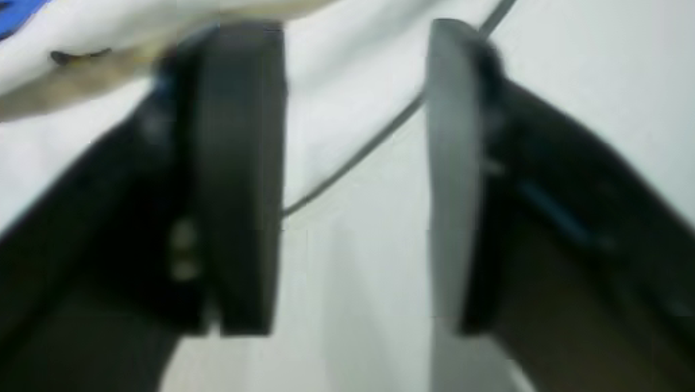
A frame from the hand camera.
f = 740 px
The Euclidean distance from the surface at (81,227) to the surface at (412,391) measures 13.5 cm.
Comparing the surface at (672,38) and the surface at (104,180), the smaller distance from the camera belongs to the surface at (104,180).
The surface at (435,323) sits 19.5 cm from the camera.
